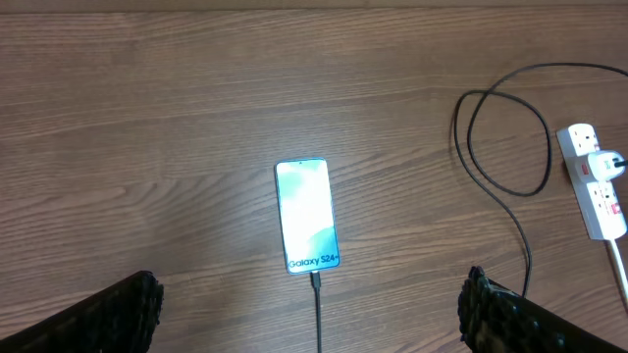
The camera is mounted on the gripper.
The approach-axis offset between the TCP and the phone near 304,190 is 33.3 cm.
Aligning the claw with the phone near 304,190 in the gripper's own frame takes 1.5 cm to the left and 14.7 cm down.
